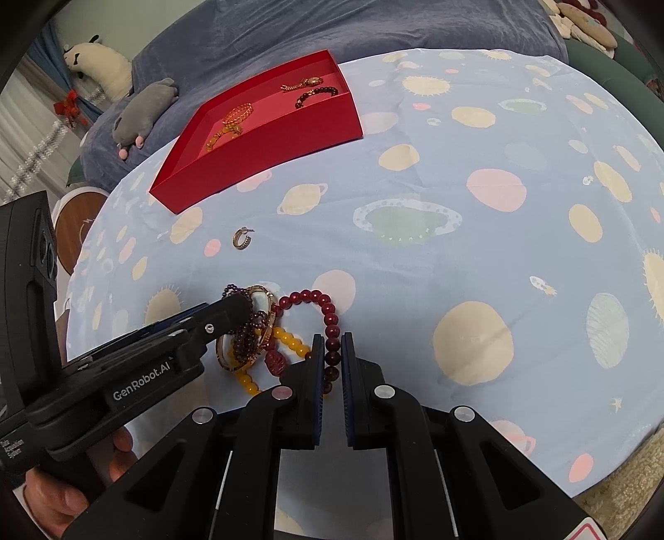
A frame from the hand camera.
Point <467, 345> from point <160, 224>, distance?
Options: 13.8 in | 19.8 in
13.8 in
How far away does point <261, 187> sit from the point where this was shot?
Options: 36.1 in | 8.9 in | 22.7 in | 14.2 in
8.9 in
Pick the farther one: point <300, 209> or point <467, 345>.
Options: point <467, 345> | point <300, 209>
point <300, 209>
